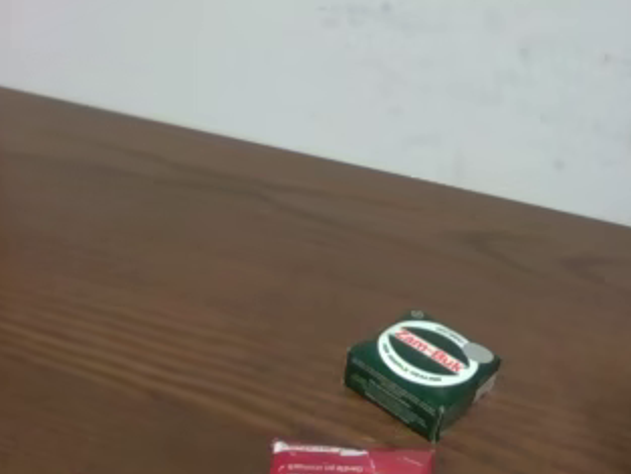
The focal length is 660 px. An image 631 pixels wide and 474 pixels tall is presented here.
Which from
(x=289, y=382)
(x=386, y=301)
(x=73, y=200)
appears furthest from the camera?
(x=73, y=200)

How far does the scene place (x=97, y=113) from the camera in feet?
2.27

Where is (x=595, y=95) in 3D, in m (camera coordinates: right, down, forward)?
(0.238, -0.121, 0.537)

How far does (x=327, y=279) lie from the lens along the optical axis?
0.46 meters

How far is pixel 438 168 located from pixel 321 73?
0.447 ft

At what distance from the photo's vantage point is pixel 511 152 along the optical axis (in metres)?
0.58

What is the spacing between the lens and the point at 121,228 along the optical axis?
0.49 m

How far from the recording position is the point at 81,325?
39.4 centimetres

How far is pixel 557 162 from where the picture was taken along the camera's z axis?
1.876 ft

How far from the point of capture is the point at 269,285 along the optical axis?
44.5 centimetres

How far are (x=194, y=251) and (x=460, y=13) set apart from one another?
0.29m

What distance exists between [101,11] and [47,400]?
0.43m

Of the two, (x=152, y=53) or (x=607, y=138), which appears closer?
(x=607, y=138)

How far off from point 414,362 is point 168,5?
1.433ft

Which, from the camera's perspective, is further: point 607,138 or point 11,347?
point 607,138

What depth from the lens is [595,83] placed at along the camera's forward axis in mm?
533

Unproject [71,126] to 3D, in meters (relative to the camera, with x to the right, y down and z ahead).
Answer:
(-0.222, -0.102, 0.658)

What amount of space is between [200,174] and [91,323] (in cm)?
21.9

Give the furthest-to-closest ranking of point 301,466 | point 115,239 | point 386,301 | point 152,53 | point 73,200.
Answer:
point 152,53 → point 73,200 → point 115,239 → point 386,301 → point 301,466

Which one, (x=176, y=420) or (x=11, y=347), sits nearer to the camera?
(x=176, y=420)

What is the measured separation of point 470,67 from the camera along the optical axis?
0.56m

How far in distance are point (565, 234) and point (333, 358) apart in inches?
10.92

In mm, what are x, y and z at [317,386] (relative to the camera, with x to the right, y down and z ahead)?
(2, 82, 360)
